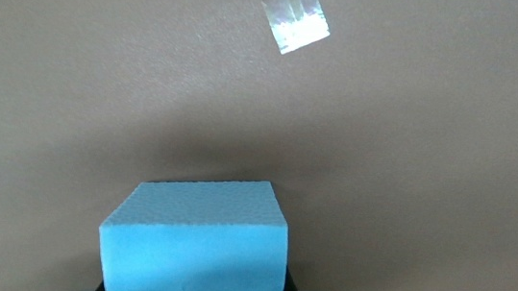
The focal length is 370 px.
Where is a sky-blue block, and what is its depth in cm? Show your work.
Location: (194, 251)
Opposite edges: (103, 268), (285, 268)
Size in pixels = 285 - 103 = 182 px
Physical size: about 5.7 cm
Distance from the camera = focal length * physical size / size in pixels = 370 * 5.7 / 182 = 11.6 cm
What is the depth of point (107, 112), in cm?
16.2
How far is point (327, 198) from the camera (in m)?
0.165
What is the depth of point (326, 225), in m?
0.166
